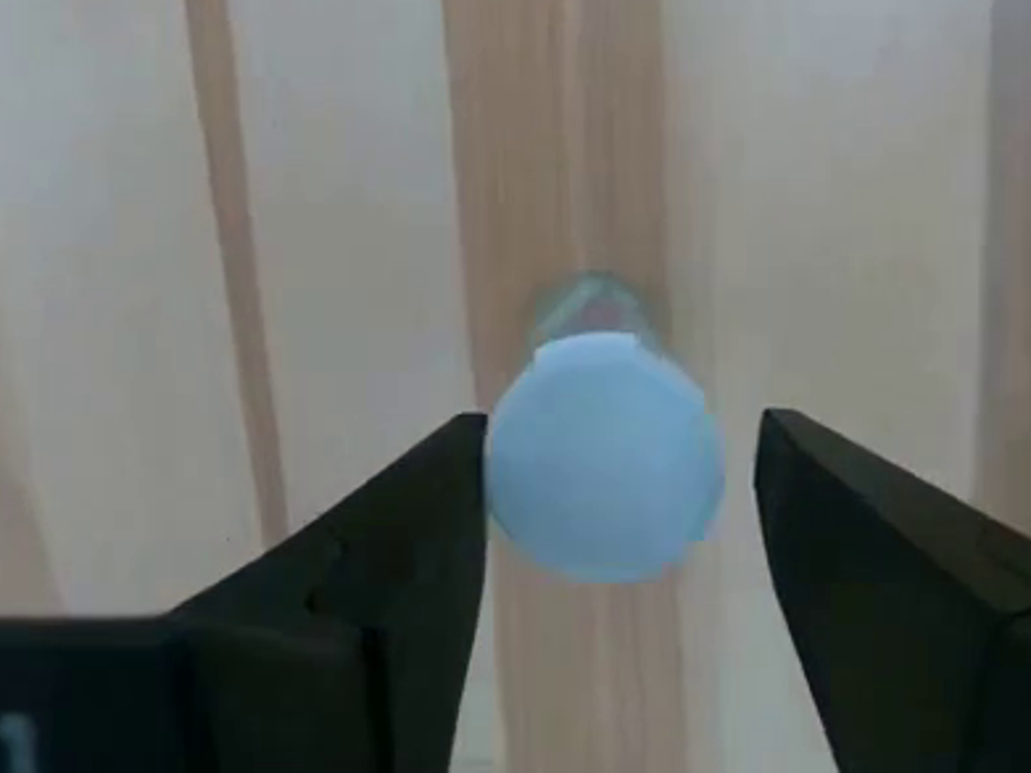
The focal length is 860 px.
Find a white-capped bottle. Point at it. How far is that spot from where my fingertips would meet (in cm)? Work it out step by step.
Where the fingertips would meet: pixel (627, 450), depth ≈ 10.9 cm
White-capped bottle: pixel (599, 452), depth ≈ 8.7 cm
Ahead = object depth - fingertip depth = 8.7 - 10.9 = -2.2 cm
Right of the fingertips ≈ -0.5 cm
Down from the fingertips ≈ -0.4 cm
Distance = sqrt(ahead^2 + right^2 + down^2) = sqrt((-2.2)^2 + (-0.5)^2 + (-0.4)^2) = 2.3 cm
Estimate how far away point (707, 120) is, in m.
0.141
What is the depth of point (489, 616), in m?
0.164
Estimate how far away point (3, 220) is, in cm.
15.2
